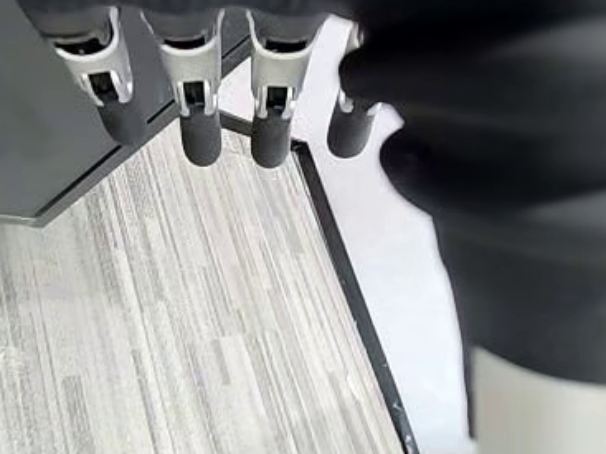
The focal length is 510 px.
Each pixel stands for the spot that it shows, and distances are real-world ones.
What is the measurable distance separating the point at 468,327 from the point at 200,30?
0.295 ft

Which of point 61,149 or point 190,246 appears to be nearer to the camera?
point 61,149

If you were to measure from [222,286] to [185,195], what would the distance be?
20.7cm

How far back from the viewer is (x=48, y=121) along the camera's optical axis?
1.219ft

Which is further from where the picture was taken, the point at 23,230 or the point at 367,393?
the point at 367,393

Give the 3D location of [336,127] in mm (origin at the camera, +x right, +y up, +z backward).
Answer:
(10, 30, -159)

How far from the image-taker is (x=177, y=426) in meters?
0.787

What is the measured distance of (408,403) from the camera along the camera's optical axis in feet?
4.358

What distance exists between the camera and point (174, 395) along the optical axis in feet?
2.647

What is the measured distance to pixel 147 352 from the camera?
805 mm

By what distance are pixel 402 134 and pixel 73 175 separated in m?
0.428

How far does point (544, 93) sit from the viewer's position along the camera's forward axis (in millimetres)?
64

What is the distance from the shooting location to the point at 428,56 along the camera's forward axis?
6.8 cm

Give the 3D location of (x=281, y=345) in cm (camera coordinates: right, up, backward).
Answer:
(-4.6, -24.8, -106.8)

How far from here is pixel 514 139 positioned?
0.070 m

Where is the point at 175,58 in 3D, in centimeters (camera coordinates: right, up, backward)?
(-3.5, 4.6, -13.7)

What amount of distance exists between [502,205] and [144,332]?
2.670 feet

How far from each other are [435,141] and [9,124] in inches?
14.58

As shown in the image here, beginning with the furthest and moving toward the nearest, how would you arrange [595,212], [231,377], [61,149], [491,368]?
[231,377]
[61,149]
[491,368]
[595,212]

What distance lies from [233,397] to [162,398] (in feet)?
0.513

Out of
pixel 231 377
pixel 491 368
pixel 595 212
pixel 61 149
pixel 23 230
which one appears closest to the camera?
pixel 595 212

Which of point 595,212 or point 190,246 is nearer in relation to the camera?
point 595,212

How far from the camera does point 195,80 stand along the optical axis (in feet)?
0.486
